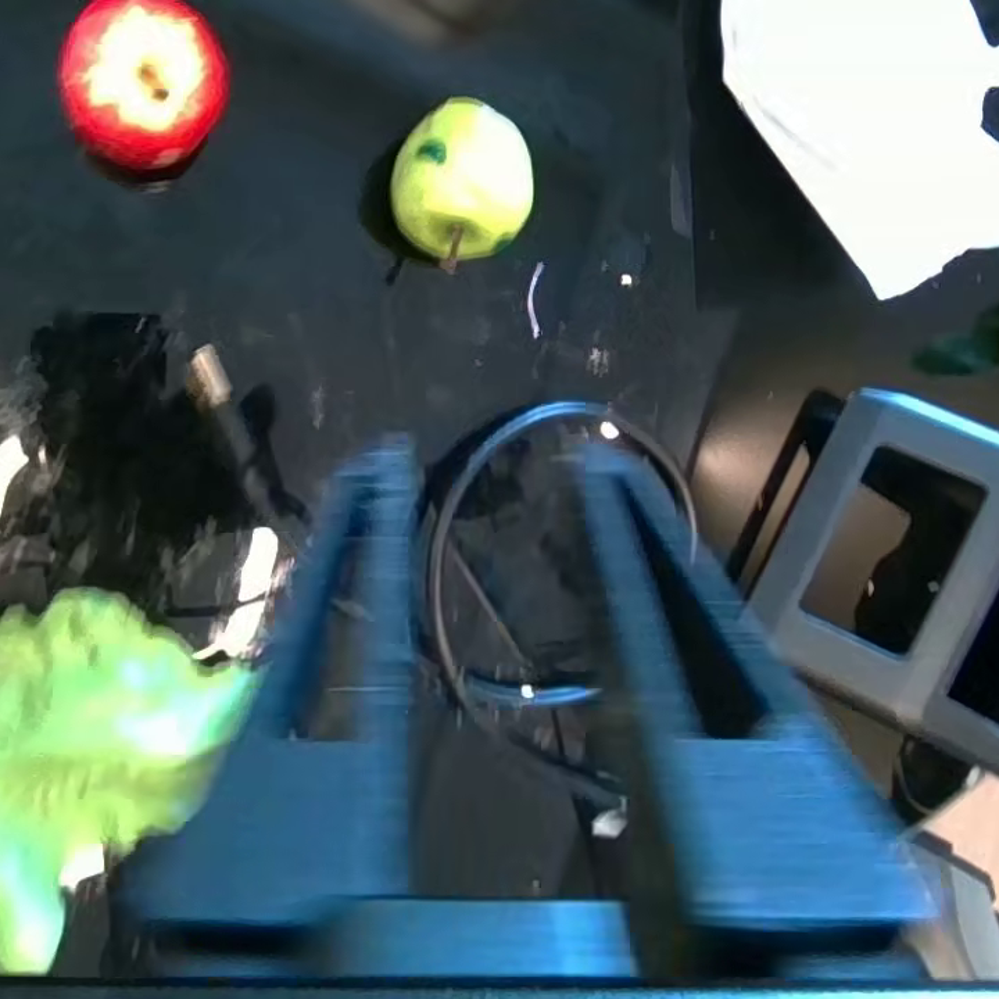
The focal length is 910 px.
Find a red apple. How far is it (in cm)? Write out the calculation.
Pixel: (146, 67)
Endpoints: (61, 86), (226, 86)
Apparent size = 226 − 61 = 165 px
True size ≈ 3.5 cm
Depth = focal length × true size / apparent size = 910 × 3.5 / 165 = 19.3 cm
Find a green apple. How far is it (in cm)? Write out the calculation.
Pixel: (459, 178)
Endpoints: (418, 247), (509, 119)
Apparent size = √((509 − 418)² + (247 − 119)²) = 157 px
True size ≈ 3.7 cm
Depth = focal length × true size / apparent size = 910 × 3.7 / 157 = 21.4 cm
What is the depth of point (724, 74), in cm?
25.5
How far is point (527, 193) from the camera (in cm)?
22.5
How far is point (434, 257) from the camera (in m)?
0.246
